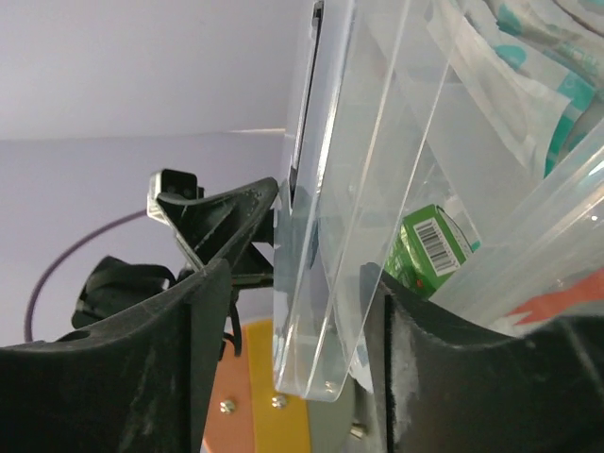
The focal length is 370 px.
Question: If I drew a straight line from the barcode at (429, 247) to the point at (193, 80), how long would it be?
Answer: 25.7 inches

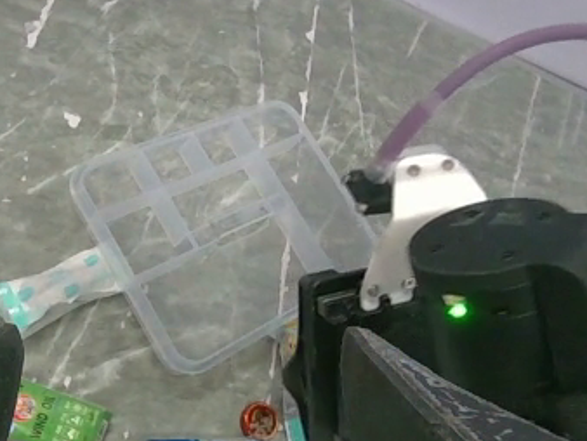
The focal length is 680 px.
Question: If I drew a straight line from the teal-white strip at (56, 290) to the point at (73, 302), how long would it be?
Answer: 0.6 inches

